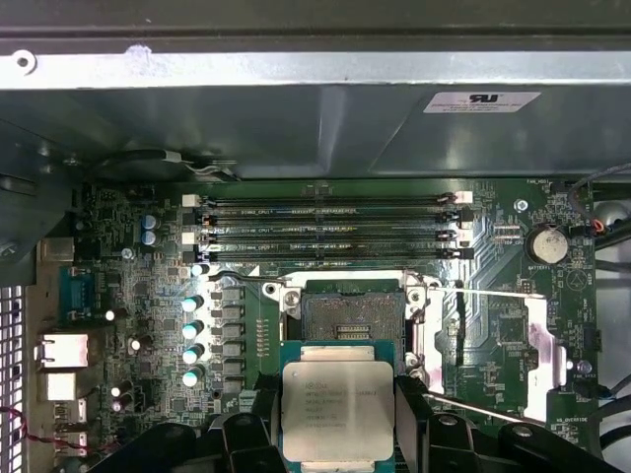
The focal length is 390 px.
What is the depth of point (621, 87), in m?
0.08
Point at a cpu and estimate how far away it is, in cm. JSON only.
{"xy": [337, 406], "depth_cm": 14.9}
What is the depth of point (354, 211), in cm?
22.5
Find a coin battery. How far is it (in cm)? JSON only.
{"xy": [544, 245], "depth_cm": 22.1}
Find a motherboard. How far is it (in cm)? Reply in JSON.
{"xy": [129, 286], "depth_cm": 22.6}
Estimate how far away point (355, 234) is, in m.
0.22
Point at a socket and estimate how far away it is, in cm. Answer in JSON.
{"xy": [354, 315], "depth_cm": 22.2}
